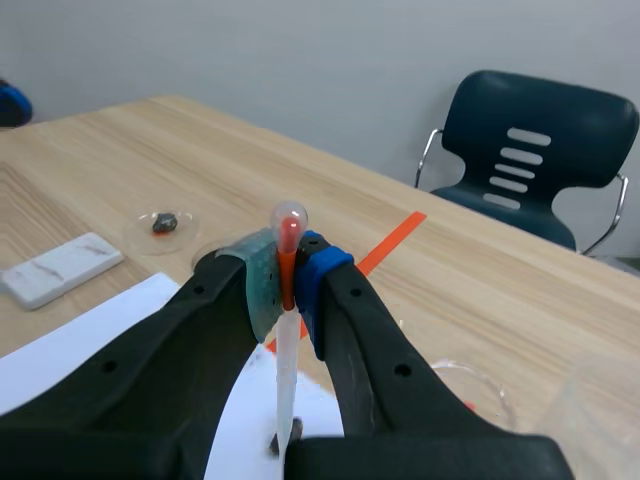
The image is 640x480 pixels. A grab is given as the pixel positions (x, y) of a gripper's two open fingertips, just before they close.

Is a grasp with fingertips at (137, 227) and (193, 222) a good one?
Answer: Yes

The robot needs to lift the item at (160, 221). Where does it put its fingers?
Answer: [[147, 236], [182, 220]]

